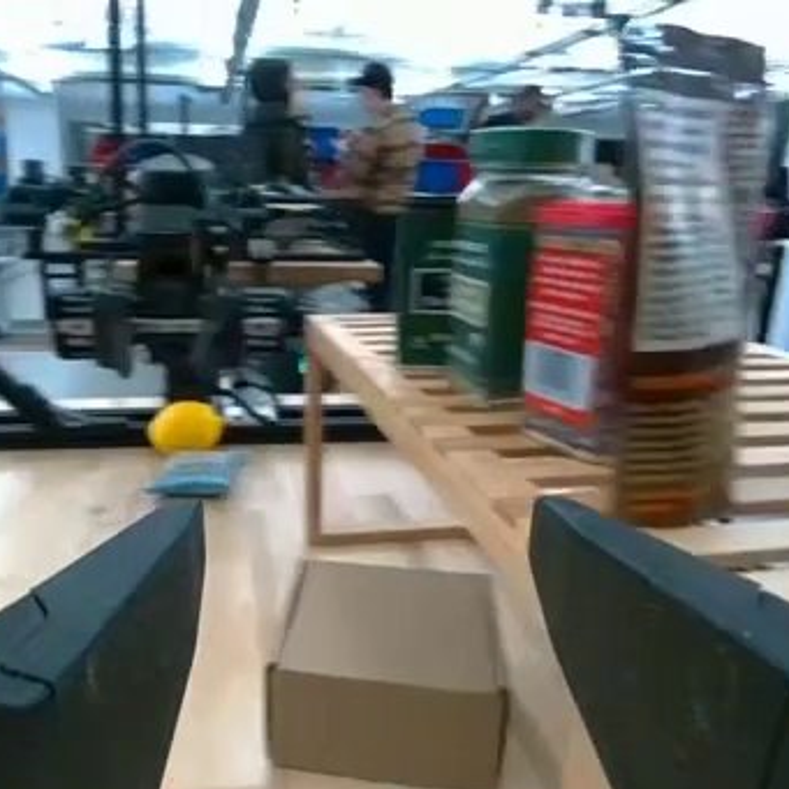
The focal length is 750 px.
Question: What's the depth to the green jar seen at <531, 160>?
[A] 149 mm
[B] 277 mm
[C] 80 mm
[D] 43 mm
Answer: B

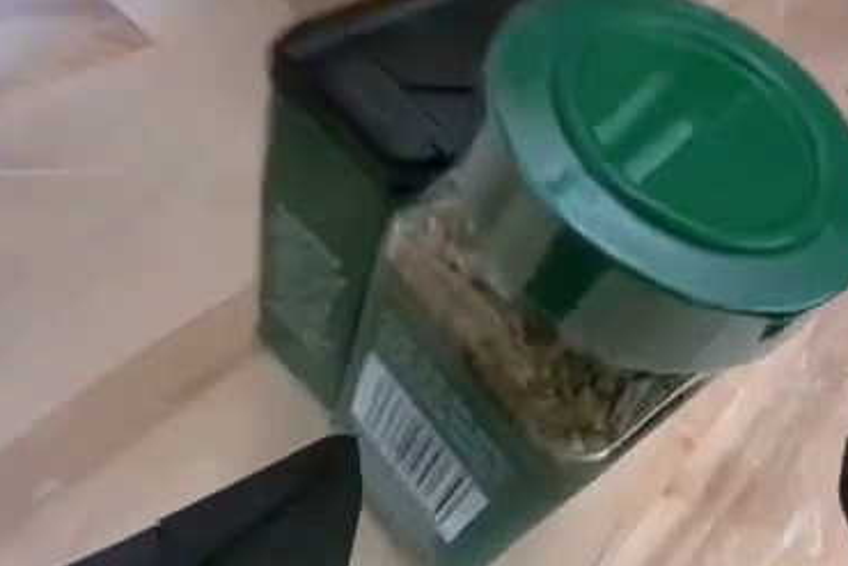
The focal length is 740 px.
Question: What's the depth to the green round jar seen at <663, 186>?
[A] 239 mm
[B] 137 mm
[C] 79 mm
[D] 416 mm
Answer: C

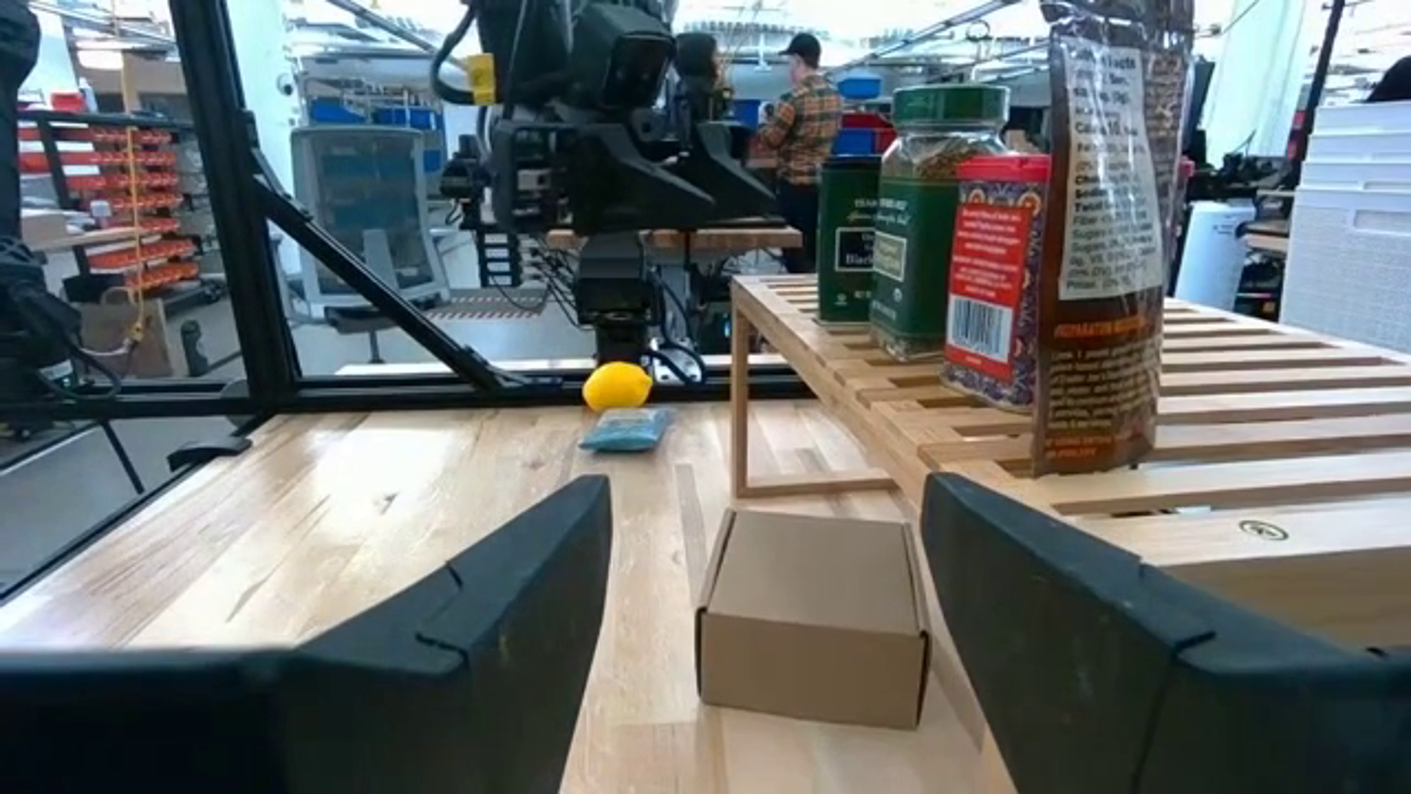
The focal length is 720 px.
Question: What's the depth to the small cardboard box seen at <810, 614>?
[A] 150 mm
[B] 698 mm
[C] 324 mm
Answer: C

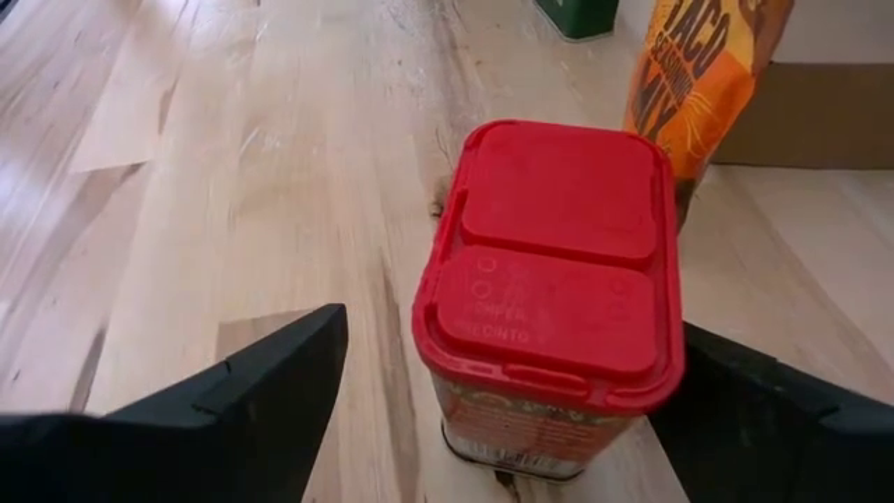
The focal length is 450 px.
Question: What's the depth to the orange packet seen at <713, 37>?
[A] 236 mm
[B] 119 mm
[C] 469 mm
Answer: B

